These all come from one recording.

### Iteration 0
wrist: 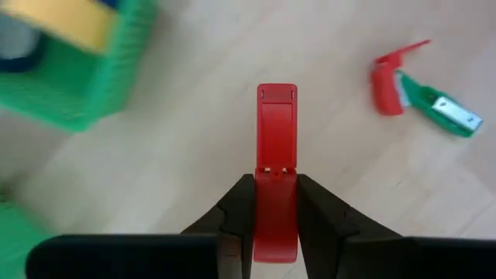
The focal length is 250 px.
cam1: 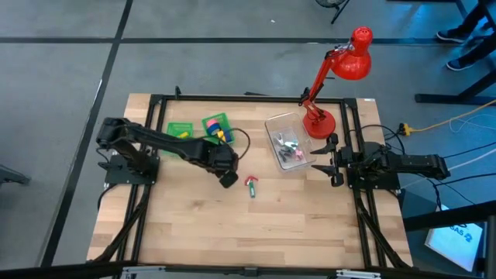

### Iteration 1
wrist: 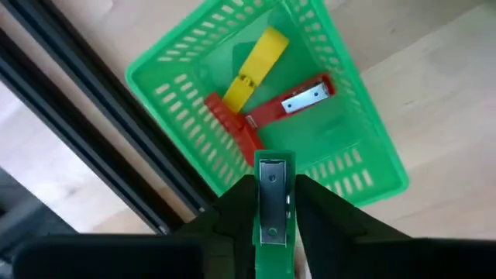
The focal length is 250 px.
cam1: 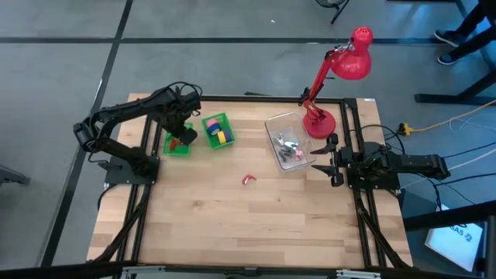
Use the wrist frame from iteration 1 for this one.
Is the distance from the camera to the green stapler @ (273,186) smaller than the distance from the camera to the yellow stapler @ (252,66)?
yes
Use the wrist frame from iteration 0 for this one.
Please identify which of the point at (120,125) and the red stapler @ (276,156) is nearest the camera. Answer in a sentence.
The red stapler @ (276,156) is the nearer one.
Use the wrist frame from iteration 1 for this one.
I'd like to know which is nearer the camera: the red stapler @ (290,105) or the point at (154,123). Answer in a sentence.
The red stapler @ (290,105) is closer to the camera.
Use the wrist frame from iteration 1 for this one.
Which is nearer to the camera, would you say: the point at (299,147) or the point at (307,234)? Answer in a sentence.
The point at (307,234) is the nearer one.
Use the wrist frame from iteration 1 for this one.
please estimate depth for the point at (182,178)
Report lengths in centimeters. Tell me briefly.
Maybe 22.0 centimeters.
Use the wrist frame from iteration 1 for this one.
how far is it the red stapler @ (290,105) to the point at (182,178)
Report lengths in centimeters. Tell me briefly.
roughly 11.3 centimeters
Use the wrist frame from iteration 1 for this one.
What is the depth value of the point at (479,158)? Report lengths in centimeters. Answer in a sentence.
It's roughly 19.6 centimeters from the lens.
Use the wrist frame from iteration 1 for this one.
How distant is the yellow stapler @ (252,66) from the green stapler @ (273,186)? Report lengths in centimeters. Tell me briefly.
Roughly 10.4 centimeters in a straight line.
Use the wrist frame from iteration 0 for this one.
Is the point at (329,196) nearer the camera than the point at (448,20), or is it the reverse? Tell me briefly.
the point at (329,196)
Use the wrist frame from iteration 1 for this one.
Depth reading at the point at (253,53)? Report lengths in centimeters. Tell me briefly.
Looks like 17.0 centimeters.
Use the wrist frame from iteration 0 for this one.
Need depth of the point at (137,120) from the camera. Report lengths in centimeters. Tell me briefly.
Estimated at 19.3 centimeters.
